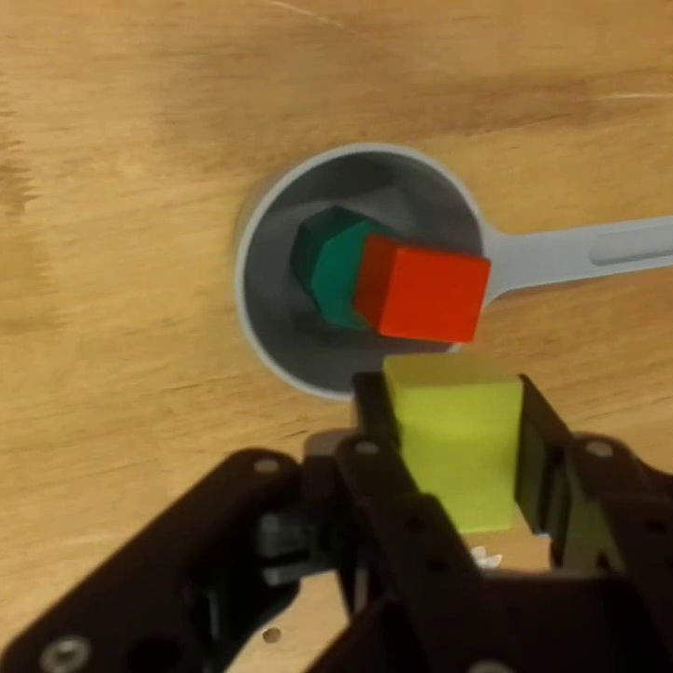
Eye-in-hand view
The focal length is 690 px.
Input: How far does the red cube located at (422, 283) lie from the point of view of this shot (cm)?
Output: 21.4 cm
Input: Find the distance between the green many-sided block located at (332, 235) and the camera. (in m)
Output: 0.238 m
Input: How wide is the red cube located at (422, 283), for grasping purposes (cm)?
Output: 2.9 cm
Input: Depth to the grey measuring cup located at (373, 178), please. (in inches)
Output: 10.4 in
